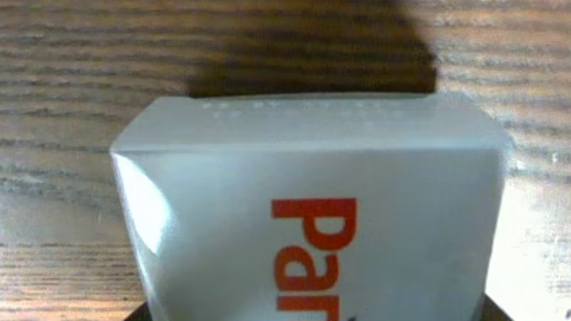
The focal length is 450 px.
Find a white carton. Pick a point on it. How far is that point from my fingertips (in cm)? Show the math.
Where the fingertips would meet: pixel (296, 300), depth ≈ 9.5 cm
White carton: pixel (311, 201), depth ≈ 5.9 cm
Forward = object depth - fingertip depth = 5.9 - 9.5 = -3.6 cm
Right of the fingertips ≈ 0.2 cm
Down from the fingertips ≈ -2.6 cm
Straight-line distance = √(forward² + right² + down²) = √((-3.6)² + 0.2² + (-2.6)²) = 4.4 cm
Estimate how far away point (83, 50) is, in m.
0.08
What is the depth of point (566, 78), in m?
0.08
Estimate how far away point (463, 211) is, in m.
0.06
